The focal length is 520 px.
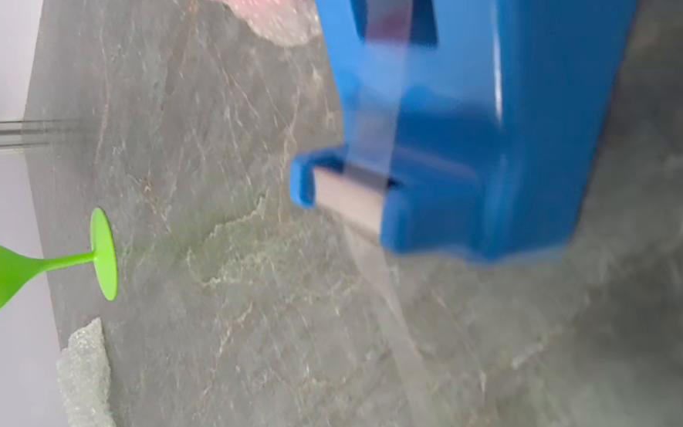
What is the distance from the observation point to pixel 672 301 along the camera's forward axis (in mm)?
98

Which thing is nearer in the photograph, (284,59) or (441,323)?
(441,323)

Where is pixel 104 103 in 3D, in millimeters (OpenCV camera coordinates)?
(-178, -77, 391)

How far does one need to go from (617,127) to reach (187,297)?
0.25 metres

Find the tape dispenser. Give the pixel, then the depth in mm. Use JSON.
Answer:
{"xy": [503, 44], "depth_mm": 82}

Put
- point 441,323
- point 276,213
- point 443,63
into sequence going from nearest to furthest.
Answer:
point 443,63, point 441,323, point 276,213

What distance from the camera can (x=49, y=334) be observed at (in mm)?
754

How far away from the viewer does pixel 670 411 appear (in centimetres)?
10.1

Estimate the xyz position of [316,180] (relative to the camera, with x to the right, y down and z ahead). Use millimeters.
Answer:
(-5, -7, 110)

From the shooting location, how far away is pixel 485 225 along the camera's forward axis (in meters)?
0.10

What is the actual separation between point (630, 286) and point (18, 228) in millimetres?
866

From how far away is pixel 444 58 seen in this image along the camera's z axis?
91 mm

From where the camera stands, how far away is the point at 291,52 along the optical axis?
0.620 feet

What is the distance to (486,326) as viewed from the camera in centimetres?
13.3

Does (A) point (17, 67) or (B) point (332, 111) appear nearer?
(B) point (332, 111)

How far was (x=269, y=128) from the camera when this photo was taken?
0.21m

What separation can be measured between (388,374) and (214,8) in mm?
166

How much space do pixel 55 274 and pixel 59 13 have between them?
1.060ft
